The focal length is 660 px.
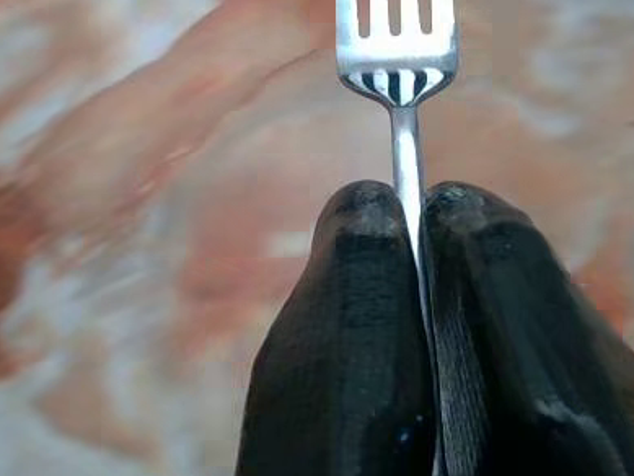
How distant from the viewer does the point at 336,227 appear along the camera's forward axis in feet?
0.275

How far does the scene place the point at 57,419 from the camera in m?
0.139

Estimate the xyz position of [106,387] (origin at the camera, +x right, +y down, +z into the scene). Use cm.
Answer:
(-4.6, 3.3, 14.3)

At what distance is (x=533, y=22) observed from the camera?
0.230 metres

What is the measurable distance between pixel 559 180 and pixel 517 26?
76mm

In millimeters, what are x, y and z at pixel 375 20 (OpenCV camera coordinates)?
(11, -41, 124)

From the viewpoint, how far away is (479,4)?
237 millimetres

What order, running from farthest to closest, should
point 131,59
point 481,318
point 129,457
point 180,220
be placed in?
point 131,59 > point 180,220 > point 129,457 > point 481,318

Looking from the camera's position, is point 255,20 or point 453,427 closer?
point 453,427

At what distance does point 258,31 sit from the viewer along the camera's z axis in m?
0.227

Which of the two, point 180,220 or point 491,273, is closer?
point 491,273

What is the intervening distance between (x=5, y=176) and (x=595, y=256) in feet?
0.521

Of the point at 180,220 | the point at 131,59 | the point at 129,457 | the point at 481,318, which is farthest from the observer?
the point at 131,59

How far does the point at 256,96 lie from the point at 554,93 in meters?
0.093

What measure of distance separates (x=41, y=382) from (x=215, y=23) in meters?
0.140

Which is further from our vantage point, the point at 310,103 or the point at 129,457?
the point at 310,103

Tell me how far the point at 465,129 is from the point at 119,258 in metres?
0.104

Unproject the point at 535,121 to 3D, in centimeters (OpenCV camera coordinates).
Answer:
(6.5, -3.5, 19.5)

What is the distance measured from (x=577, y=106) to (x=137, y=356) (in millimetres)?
147

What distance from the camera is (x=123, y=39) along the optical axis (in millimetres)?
225

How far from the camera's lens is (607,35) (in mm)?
225

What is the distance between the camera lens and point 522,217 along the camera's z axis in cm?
7.9

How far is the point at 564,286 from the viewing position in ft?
0.224
